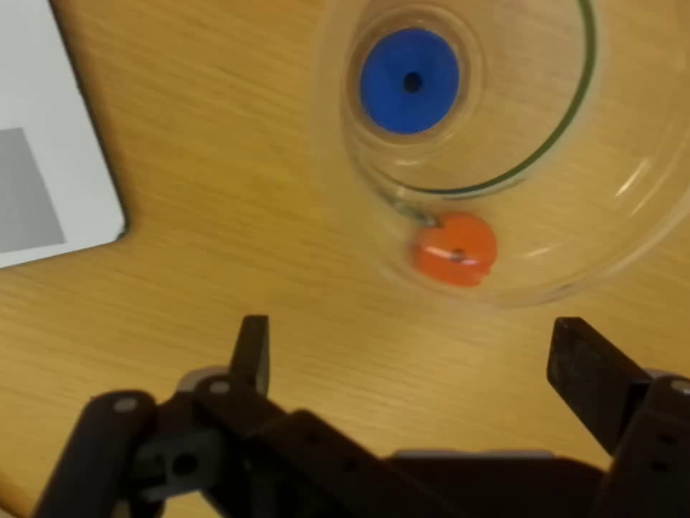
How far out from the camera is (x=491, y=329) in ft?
0.855

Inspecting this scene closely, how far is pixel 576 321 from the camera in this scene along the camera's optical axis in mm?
154

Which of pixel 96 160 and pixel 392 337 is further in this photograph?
pixel 392 337

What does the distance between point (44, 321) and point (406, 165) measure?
0.571 ft

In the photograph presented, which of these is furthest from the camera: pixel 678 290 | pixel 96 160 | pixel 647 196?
pixel 678 290

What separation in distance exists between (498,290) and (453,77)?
0.101 metres

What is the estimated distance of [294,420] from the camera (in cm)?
9.5

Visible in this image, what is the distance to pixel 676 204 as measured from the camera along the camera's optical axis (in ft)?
0.815

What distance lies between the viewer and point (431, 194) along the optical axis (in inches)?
9.12

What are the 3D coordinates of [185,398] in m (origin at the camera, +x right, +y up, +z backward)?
(-0.035, -0.031, -0.115)

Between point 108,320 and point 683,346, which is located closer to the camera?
point 108,320

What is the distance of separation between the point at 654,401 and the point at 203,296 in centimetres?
17.7

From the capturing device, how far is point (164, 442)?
0.106 m

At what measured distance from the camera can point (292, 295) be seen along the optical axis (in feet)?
0.789

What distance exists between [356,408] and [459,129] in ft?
0.469

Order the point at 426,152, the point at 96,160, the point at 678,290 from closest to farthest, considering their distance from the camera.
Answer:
the point at 96,160
the point at 426,152
the point at 678,290

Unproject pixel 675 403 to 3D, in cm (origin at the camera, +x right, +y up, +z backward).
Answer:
(6.8, -3.0, -11.3)

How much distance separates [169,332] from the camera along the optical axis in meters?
0.239

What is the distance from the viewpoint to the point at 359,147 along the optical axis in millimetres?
220

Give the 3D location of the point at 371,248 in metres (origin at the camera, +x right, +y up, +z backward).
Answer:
(0.011, 0.005, -0.237)

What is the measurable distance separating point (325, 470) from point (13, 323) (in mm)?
204

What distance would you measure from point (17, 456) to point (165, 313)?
109 millimetres

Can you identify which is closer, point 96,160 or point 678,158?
point 96,160
